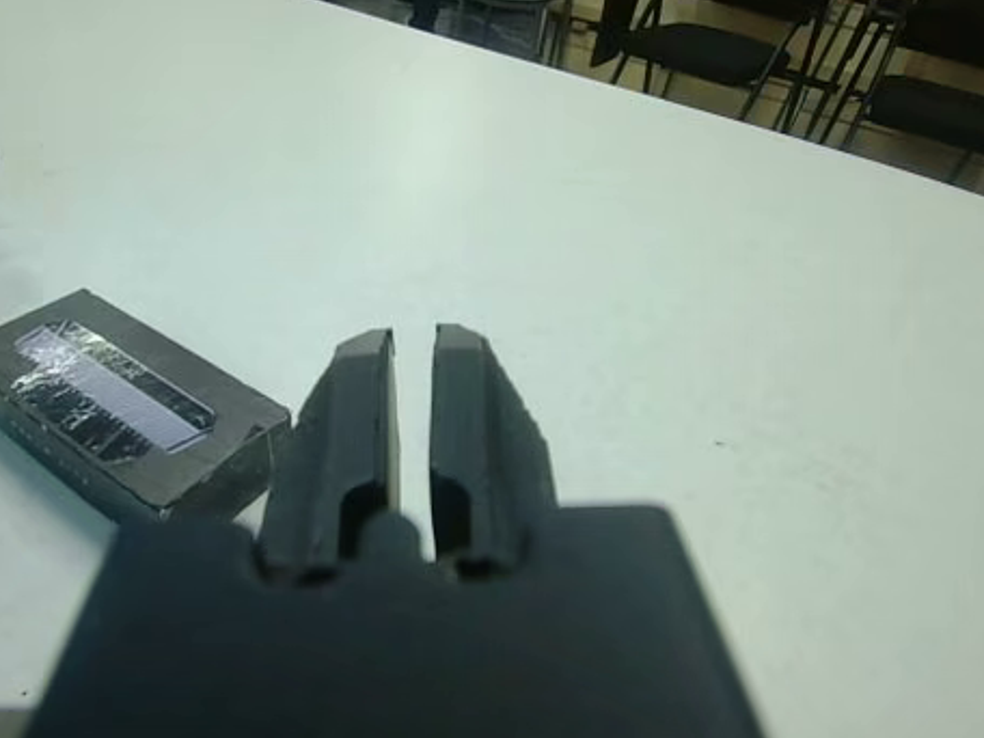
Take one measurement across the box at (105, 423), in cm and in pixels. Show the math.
Actual size ≈ 6.1 cm
Opposite edges: (70, 483), (158, 335)
Size in pixels = √((158 − 70)² + (483 − 335)²) = 172 px
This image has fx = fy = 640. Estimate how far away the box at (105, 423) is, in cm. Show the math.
Distance = focal length × actual size ÷ size in pixels = 640 × 6.1 ÷ 172 = 22.7 cm
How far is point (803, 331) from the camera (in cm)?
32.9
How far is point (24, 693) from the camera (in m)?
0.167
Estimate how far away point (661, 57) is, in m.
1.928
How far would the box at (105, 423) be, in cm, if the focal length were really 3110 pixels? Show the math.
Distance = focal length × actual size ÷ size in pixels = 3110 × 6.1 ÷ 172 = 110.3 cm
